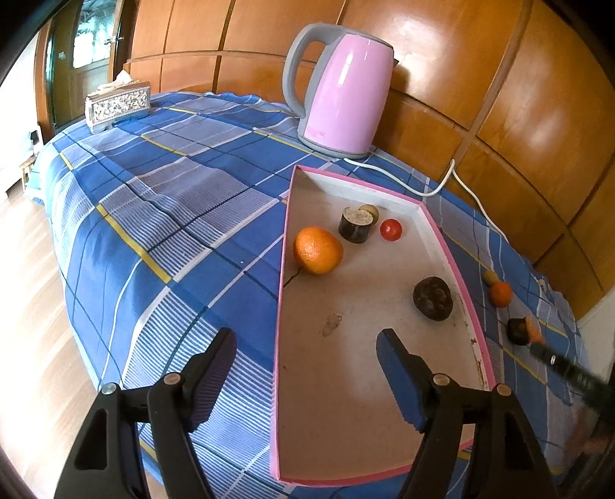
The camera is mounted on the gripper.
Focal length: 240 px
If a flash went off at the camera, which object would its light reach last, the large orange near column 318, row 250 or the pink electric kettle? the pink electric kettle
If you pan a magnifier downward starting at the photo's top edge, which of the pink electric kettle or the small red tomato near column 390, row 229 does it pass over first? the pink electric kettle
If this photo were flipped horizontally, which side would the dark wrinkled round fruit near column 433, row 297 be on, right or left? left
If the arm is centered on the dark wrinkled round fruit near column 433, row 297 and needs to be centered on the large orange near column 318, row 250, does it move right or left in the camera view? left
